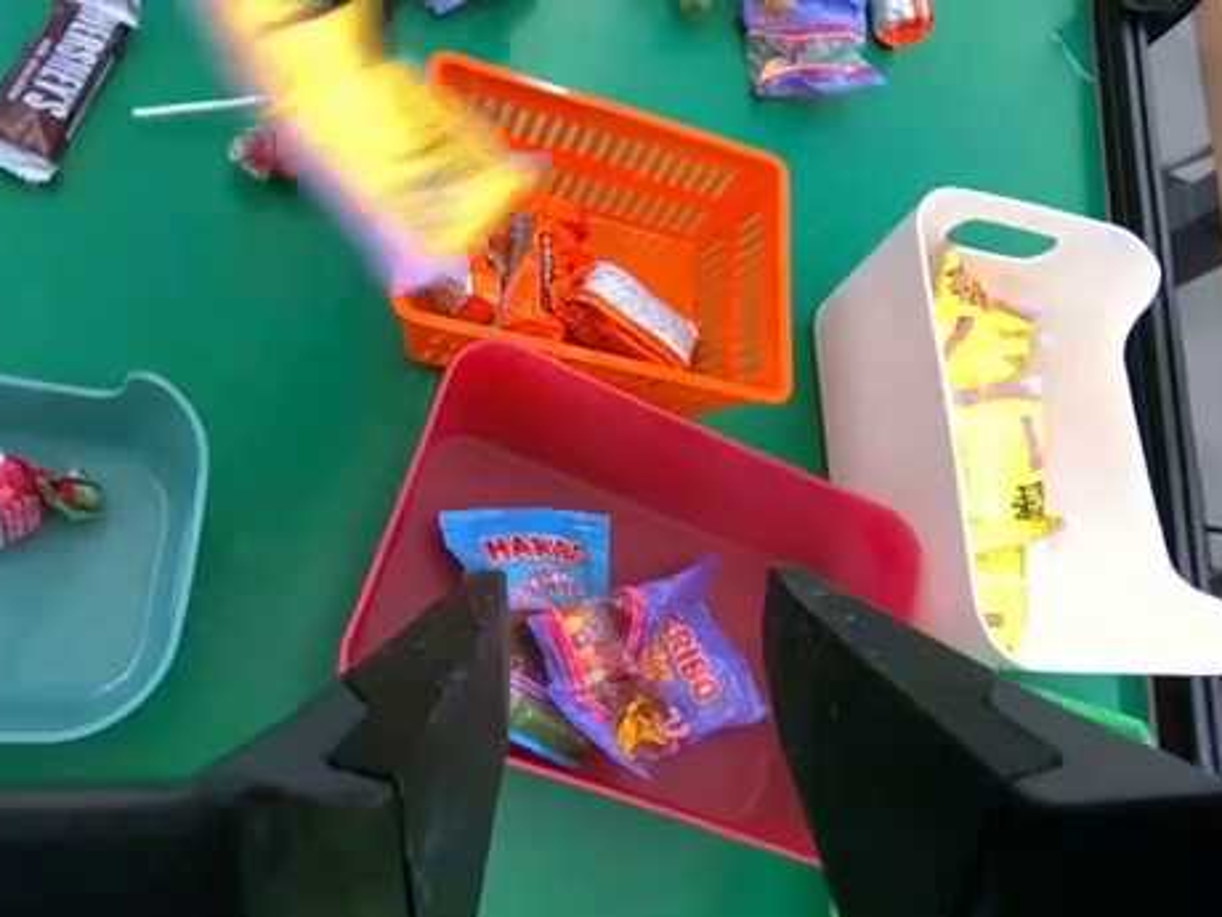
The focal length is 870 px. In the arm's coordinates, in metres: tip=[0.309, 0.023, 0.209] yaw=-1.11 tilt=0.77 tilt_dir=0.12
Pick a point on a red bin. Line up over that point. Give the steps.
Red bin: pixel (575, 447)
Where the gripper would land: (390, 733)
Gap right in the image ≈ 0.059 m
Gap up in the image ≈ 0.103 m
Image right, in the arm's axes = (cos(yaw), sin(yaw)) = (cos(-1.11), sin(-1.11)) = (0.445, -0.896)
Image up, in the arm's axes = (-sin(yaw), cos(yaw)) = (0.896, 0.445)
Move = gap right × image right + gap up × image up = 0.059 × (0.445, -0.896) + 0.103 × (0.896, 0.445) = (0.119, -0.007) m
Goal = tip + move = (0.309, 0.023) + (0.119, -0.007) = (0.428, 0.016) m
Distance to move = √(0.119² + (-0.007)²) = 0.119 m
Lined up before moving (within 0.02 m)? 0.119 ≥ 0.02, so no
